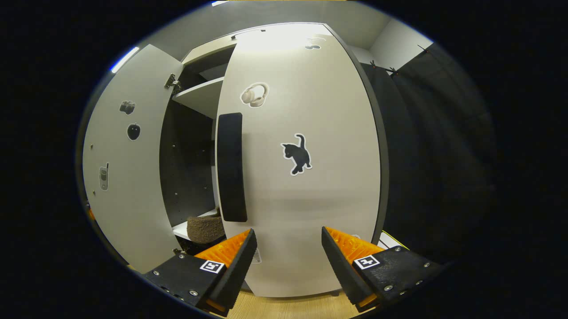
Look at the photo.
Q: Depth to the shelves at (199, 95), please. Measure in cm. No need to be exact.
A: Close to 34 centimetres.
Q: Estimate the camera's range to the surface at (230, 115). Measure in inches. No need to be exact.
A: I'd say 5 inches.
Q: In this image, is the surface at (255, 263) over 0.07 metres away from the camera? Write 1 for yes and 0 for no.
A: 1
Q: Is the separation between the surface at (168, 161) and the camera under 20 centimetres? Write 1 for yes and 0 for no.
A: 0
